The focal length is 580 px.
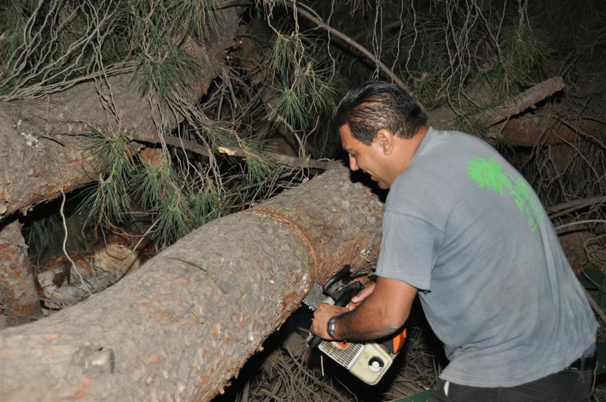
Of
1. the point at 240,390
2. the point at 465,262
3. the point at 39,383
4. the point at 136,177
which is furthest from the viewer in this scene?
the point at 240,390

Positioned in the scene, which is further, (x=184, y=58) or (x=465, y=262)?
(x=184, y=58)

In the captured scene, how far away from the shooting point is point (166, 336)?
1560 millimetres

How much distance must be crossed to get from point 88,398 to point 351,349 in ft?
3.10

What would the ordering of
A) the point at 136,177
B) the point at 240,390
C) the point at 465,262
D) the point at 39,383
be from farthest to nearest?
the point at 240,390 → the point at 136,177 → the point at 465,262 → the point at 39,383

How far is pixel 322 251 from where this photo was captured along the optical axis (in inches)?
88.4

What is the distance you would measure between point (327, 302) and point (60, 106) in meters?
1.40

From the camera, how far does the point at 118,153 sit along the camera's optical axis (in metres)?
2.41

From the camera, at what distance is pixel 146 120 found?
8.89 feet

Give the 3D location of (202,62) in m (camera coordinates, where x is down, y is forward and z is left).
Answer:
(-0.72, 3.00, 0.52)

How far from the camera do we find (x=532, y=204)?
1718 mm

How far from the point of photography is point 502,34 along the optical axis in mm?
3387

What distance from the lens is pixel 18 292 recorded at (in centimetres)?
282

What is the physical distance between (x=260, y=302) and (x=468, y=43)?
244 cm

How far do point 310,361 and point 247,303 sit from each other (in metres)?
1.55

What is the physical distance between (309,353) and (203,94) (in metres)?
1.52

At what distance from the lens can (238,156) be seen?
2.88 meters

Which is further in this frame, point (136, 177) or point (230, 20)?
point (230, 20)

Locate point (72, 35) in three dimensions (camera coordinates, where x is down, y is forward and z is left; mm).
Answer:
(-880, 3072, 1223)

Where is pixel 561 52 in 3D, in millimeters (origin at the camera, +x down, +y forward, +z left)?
(-994, 3873, -1727)

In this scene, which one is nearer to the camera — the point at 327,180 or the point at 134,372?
the point at 134,372

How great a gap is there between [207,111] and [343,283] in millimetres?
1833

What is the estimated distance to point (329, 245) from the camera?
2285 millimetres
